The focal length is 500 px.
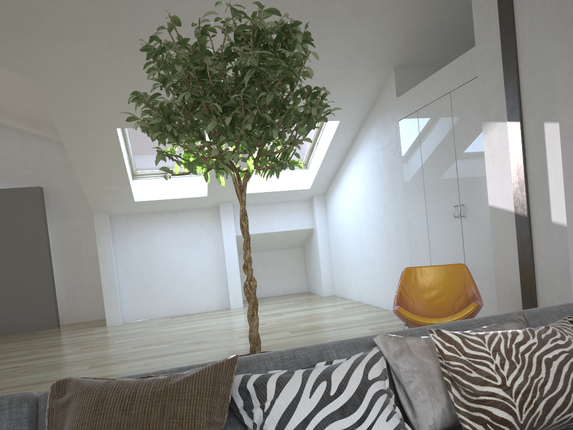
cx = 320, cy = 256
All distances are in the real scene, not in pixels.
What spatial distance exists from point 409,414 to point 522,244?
7.93 ft

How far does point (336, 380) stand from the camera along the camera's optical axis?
1.49 meters

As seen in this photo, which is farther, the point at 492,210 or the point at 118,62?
the point at 118,62

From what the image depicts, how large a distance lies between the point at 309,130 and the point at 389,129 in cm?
403

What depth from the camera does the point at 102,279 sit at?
7.42 meters

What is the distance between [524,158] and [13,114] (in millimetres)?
6538

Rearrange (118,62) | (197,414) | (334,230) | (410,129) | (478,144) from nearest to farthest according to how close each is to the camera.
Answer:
1. (197,414)
2. (478,144)
3. (118,62)
4. (410,129)
5. (334,230)

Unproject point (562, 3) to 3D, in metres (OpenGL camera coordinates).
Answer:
(1.54, 1.61, -3.16)

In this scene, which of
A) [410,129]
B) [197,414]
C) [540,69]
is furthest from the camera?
[410,129]

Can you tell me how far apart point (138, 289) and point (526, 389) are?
7.16m

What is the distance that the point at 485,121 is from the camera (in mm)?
3886

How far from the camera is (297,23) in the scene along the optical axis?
177 cm

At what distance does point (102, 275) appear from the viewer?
292 inches

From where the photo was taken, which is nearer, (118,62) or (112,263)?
(118,62)

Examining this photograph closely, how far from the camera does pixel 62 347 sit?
6.04 m

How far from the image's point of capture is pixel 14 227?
7.69 m

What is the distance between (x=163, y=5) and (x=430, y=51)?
2.83 m

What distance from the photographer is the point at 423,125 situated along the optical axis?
16.7 feet

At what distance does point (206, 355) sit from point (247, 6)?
324 cm

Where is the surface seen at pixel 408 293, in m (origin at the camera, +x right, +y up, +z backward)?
(0.72, -0.30, -4.05)

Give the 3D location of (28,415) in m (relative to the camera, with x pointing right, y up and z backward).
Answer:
(-0.85, -0.46, -1.44)

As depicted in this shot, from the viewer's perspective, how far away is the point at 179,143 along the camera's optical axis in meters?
1.87

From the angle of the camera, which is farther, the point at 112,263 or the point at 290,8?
the point at 112,263
